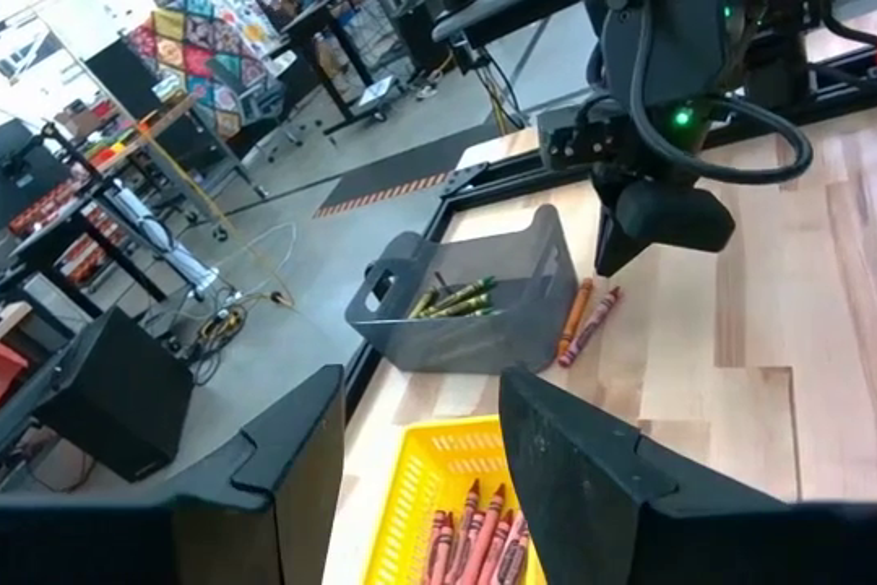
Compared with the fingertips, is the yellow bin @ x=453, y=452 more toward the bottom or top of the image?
The yellow bin @ x=453, y=452 is closer to the bottom edge than the fingertips.
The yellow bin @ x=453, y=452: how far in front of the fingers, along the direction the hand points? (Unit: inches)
9.2 inches forward.
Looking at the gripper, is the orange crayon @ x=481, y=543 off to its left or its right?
Right, that's it.
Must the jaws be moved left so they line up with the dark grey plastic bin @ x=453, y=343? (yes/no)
no
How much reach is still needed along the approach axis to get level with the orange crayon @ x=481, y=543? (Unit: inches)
Still 7.0 inches.
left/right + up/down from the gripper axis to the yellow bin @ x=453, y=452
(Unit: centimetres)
Shift 4.7 centimetres right and 18.9 centimetres down.
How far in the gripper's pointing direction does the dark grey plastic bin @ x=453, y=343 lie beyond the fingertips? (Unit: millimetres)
Something like 321 millimetres.
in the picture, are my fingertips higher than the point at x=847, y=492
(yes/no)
Yes.
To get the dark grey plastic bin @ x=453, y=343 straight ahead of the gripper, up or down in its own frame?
The gripper should go down.
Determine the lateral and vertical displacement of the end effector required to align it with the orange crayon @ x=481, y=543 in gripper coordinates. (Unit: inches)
Move 2.3 inches right and 8.6 inches down.
